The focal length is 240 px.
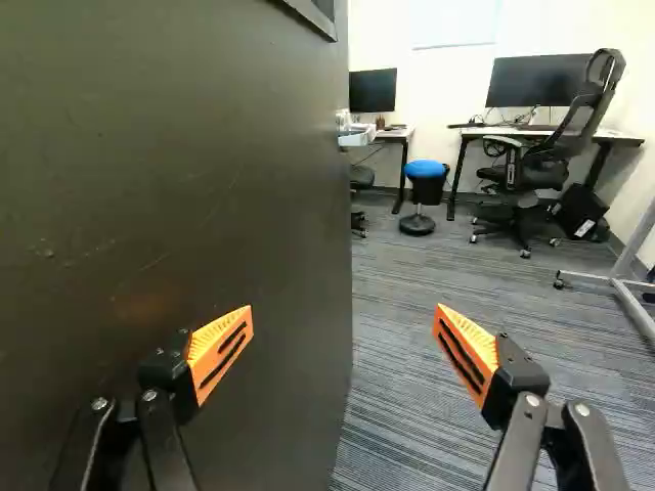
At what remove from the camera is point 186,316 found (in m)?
0.159

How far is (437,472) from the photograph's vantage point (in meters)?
0.792

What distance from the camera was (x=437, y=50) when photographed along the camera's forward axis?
7.166 feet

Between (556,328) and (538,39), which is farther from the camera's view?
(538,39)

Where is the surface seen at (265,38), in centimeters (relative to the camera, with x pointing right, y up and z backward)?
(-6.2, 19.1, -21.2)

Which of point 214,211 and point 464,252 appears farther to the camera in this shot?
point 464,252

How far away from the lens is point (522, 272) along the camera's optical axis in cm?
164.0

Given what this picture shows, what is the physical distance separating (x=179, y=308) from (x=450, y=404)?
44.73 inches

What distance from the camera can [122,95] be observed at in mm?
113

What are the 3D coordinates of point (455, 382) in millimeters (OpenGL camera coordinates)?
(515, -547, -1045)

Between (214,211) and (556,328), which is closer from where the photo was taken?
(214,211)

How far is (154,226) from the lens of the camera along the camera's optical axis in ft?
0.431

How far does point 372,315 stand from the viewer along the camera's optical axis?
138.8 cm

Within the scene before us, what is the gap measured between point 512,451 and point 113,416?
156mm

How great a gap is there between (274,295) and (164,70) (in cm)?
21.0

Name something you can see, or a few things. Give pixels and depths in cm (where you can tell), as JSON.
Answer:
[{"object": "blue-topped stool", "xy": [424, 189]}, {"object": "dark door", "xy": [174, 195], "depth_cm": 14.2}, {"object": "office chair", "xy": [532, 164], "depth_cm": 158.2}]

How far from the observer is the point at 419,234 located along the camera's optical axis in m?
2.159

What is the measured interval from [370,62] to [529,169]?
6.038ft
